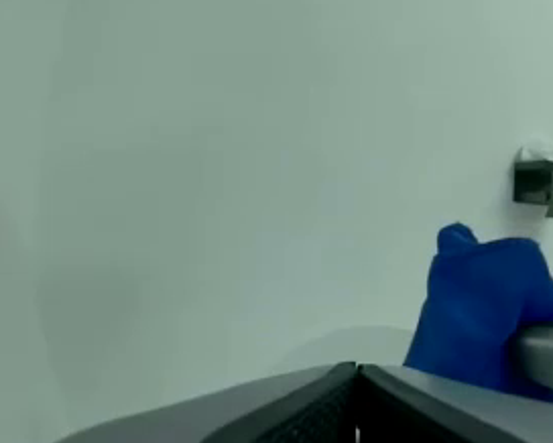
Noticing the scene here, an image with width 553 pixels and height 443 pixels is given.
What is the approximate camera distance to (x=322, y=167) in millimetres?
584

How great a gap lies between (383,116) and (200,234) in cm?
42.9

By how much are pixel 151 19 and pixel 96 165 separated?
0.986 ft

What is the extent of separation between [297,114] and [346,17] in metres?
0.244

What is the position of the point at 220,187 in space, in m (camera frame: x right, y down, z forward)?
(-0.104, -0.062, 0.578)

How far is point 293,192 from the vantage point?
585mm

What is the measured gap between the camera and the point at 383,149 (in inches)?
23.02

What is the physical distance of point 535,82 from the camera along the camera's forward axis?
0.580 meters

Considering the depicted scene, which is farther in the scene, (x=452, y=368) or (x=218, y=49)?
(x=218, y=49)

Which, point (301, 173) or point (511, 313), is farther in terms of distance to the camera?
point (301, 173)

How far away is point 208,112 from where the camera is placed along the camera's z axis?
565 mm

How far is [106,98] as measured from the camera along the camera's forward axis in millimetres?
554

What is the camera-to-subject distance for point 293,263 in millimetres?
596

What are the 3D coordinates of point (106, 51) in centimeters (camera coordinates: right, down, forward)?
(-34.6, -32.3, 54.6)

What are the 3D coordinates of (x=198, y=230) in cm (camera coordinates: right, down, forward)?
(-14.6, 1.7, 58.2)

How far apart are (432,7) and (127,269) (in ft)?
2.838

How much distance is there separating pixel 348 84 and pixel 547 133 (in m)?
0.573

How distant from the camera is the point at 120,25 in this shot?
0.542m

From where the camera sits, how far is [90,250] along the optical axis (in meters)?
0.575

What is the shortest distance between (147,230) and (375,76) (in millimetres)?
540

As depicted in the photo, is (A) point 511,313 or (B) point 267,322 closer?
(A) point 511,313
